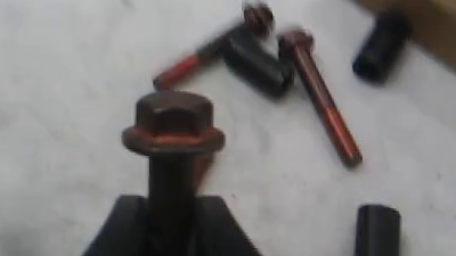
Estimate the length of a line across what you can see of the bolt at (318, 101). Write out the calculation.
Real size: about 7.2 cm
Opposite edges: (289, 32), (344, 164)
Size in the image = sqrt((344 - 289)^2 + (164 - 32)^2) = 143 px
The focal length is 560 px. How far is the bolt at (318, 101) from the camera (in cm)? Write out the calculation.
Distance = focal length * real size / size in the image = 560 * 7.2 / 143 = 28.2 cm
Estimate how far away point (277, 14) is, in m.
0.315
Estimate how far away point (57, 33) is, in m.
0.311
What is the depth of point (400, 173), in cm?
26.2
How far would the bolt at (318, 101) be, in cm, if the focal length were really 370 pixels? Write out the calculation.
Distance = focal length * real size / size in the image = 370 * 7.2 / 143 = 18.6 cm
